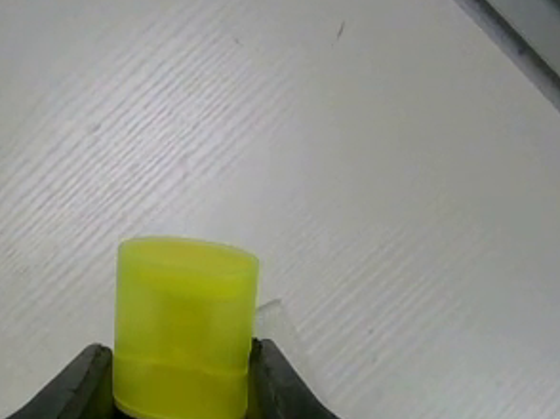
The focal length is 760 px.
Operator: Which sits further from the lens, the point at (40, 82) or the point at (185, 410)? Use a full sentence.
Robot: Comparing how far the point at (185, 410) and the point at (40, 82) are from the camera, the farther is the point at (40, 82).
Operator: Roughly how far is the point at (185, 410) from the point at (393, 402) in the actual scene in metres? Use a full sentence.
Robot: The distance separating the point at (185, 410) and the point at (393, 402) is roughly 0.200 m.
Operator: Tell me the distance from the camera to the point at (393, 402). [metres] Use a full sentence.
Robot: Judging by eye, the point at (393, 402) is 0.317 m from the camera.
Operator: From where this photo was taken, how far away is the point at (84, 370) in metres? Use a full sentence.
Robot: The distance between the camera and the point at (84, 370) comes out to 0.122 m.
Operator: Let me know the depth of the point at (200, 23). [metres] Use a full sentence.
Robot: Relative to the camera, the point at (200, 23) sits at a depth of 0.331 m.
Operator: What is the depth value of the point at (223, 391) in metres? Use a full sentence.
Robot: Seen from the camera, the point at (223, 391) lies at a depth of 0.135 m.
